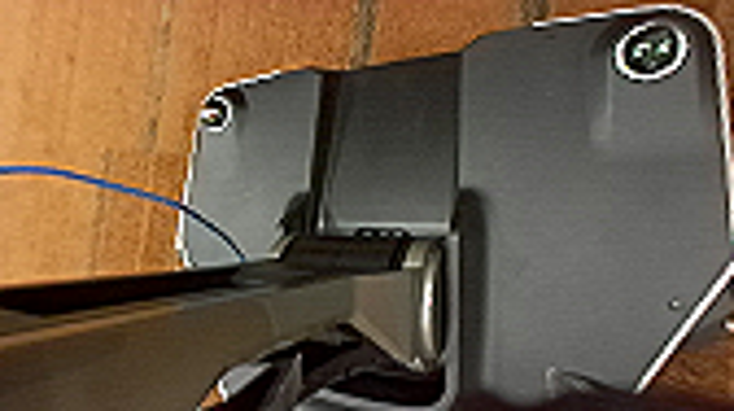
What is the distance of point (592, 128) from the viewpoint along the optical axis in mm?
379

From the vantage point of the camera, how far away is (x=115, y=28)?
1202 millimetres

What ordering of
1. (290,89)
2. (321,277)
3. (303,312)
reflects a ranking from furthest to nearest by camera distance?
(290,89) > (321,277) > (303,312)

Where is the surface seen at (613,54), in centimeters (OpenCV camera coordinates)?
(23.4, -14.3, 37.6)

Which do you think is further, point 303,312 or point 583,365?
point 583,365

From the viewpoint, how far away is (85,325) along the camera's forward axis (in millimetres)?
129

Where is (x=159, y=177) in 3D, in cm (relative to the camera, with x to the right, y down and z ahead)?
(-57.2, -7.7, 109.1)

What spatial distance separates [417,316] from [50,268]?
1399mm

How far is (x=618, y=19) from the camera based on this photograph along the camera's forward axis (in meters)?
0.382

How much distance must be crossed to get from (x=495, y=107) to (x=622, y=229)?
169mm

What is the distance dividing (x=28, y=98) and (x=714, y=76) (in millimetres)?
1844

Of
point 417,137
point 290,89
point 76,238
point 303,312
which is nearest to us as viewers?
point 303,312

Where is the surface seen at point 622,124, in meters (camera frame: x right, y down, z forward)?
(0.238, -0.075, 0.369)

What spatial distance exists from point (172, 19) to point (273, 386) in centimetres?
120.7

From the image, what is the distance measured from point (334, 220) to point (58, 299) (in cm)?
36.3

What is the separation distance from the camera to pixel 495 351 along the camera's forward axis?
38.3cm

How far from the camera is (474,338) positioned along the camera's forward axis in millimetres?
385

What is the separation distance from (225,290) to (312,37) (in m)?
0.804

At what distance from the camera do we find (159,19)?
1.113 metres

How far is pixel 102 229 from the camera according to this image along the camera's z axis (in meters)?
1.168

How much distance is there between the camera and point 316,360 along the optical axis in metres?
0.271

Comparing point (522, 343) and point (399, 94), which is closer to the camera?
point (522, 343)

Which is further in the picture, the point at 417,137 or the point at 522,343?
the point at 417,137
